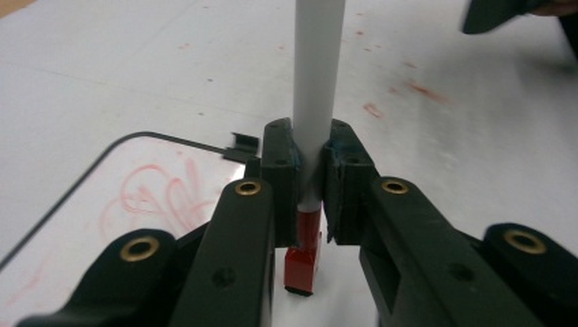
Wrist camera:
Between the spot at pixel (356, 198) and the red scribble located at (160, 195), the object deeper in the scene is the red scribble located at (160, 195).
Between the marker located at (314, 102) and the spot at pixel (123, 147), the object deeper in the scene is the spot at pixel (123, 147).
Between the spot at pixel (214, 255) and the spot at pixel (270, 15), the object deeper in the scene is the spot at pixel (270, 15).
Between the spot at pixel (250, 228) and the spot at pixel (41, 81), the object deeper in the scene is the spot at pixel (41, 81).
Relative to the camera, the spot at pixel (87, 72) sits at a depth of 8.7 in.
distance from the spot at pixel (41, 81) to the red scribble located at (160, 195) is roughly 6.1 in
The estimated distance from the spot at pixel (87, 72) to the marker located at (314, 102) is 8.6 in.
